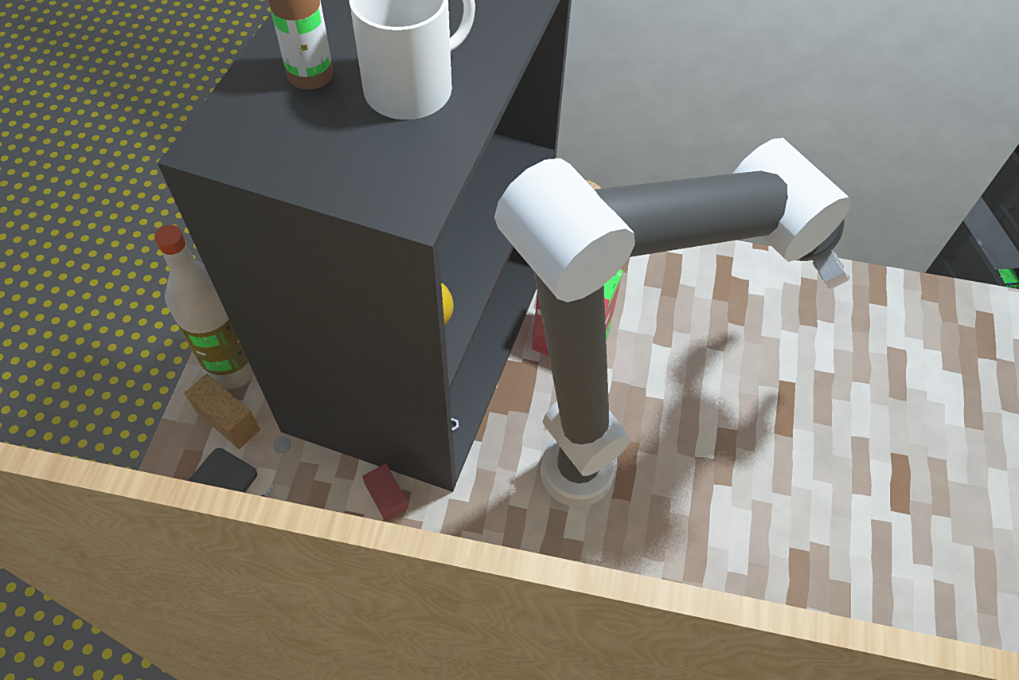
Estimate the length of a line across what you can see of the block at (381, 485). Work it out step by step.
Physical span ≈ 6.6 cm
Edges: (373, 469), (397, 513)
Apparent span = √((397 − 373)² + (513 − 469)²) = 50 px
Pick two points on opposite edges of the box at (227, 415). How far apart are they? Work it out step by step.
Physical span ≈ 10.4 cm
Edges: (193, 385), (252, 437)
Apparent span = √((252 − 193)² + (437 − 385)²) = 79 px
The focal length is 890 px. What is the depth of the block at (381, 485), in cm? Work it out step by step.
Distance = focal length × physical span / apparent span = 890 × 6.6 / 50 = 117.5 cm
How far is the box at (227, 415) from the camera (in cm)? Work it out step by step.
Distance = focal length × physical span / apparent span = 890 × 10.4 / 79 = 117.2 cm
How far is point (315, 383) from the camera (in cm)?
103.7
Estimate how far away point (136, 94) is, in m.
2.81
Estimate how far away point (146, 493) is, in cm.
62.7
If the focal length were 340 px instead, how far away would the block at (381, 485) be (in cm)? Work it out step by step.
Distance = focal length × physical span / apparent span = 340 × 6.6 / 50 = 44.9 cm
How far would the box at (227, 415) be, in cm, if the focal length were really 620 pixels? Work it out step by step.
Distance = focal length × physical span / apparent span = 620 × 10.4 / 79 = 81.6 cm
